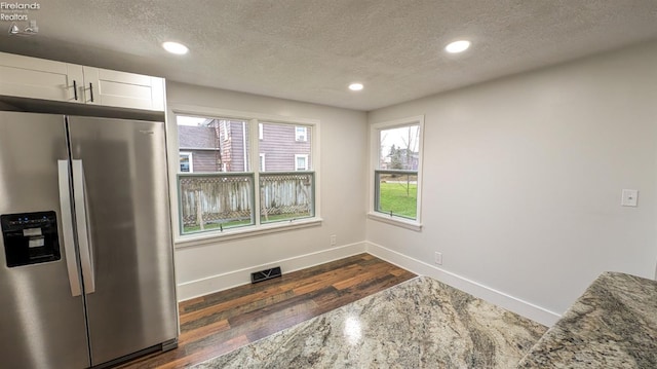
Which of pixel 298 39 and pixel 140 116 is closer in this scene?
pixel 298 39

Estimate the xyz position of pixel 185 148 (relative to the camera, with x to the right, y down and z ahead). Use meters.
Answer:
(-1.56, -0.39, 2.74)

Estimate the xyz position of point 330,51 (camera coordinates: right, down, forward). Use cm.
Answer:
(1, -98, 186)

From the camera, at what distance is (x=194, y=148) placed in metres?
2.80

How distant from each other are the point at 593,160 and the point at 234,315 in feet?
11.1

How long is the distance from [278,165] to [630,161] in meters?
3.24

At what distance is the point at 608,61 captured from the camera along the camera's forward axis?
187cm

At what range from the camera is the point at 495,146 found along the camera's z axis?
99.1 inches

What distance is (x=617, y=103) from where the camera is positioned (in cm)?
184

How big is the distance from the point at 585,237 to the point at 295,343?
2479mm

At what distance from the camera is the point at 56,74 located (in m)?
1.63

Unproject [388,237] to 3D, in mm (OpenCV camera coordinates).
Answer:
(902, 802, 3789)

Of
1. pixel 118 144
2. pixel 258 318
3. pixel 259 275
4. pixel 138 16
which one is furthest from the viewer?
pixel 259 275

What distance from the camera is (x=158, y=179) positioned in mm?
1887

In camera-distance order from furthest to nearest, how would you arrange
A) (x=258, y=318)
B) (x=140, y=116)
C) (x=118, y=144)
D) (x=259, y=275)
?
(x=259, y=275), (x=258, y=318), (x=140, y=116), (x=118, y=144)

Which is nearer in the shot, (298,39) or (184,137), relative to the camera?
(298,39)

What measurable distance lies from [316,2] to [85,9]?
4.03 ft

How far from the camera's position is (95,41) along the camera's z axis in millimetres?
1686

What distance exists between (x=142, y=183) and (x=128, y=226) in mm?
317

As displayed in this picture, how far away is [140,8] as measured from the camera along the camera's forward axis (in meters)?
1.34

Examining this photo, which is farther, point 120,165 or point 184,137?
point 184,137

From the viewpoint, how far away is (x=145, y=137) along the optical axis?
1.81 metres

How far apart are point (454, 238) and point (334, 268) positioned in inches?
63.3
